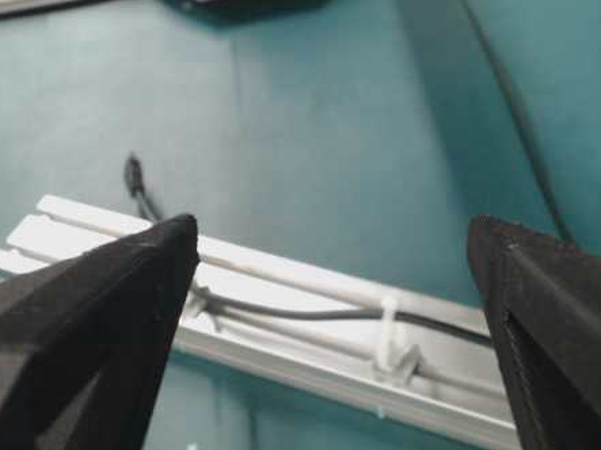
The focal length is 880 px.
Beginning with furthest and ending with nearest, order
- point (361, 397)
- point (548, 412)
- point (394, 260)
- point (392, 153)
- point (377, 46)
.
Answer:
point (377, 46), point (392, 153), point (394, 260), point (361, 397), point (548, 412)

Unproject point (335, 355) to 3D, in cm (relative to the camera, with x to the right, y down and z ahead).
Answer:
(1.8, 6.6, 44.9)

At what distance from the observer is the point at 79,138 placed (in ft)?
2.099

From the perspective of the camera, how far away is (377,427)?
1.453 ft

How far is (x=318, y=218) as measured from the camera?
551 mm

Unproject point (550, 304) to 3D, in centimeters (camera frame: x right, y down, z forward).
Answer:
(3.4, 1.1, 11.9)

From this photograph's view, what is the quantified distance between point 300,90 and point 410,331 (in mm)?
252

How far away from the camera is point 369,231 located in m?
0.537

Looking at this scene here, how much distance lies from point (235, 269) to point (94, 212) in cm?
11.1

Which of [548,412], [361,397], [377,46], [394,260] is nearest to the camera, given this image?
[548,412]

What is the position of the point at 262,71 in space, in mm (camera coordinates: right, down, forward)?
(-29, -116, 665)

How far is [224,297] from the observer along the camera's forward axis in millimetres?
480

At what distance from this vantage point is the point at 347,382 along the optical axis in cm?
44.0

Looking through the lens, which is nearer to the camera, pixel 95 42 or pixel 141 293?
pixel 141 293

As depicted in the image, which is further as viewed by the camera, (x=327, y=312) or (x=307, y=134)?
(x=307, y=134)

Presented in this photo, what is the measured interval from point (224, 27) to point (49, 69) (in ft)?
0.469

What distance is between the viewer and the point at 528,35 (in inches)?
25.61

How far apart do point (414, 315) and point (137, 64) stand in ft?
1.145

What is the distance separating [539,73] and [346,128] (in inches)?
5.67

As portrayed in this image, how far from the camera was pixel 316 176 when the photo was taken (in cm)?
57.7

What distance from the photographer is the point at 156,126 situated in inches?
25.07

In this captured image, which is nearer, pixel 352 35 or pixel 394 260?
pixel 394 260

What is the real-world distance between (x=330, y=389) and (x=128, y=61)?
1.179ft
